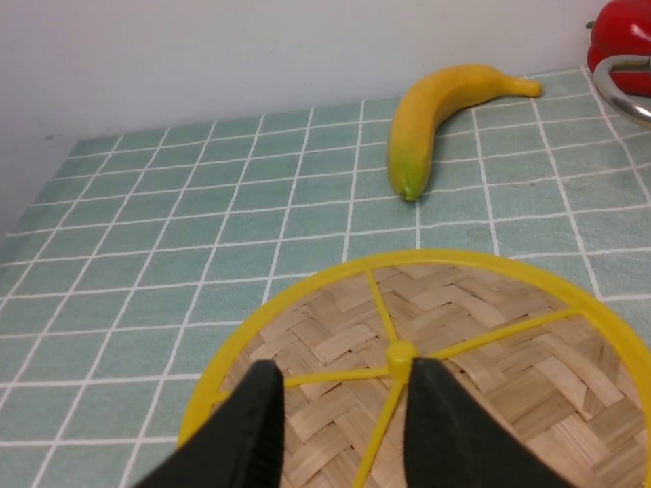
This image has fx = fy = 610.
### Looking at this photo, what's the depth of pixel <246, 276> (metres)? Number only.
0.399

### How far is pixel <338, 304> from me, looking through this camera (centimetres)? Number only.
33.9

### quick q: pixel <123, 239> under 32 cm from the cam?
Nope

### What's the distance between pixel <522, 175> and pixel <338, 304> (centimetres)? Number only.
17.3

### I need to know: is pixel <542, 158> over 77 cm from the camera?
Nope

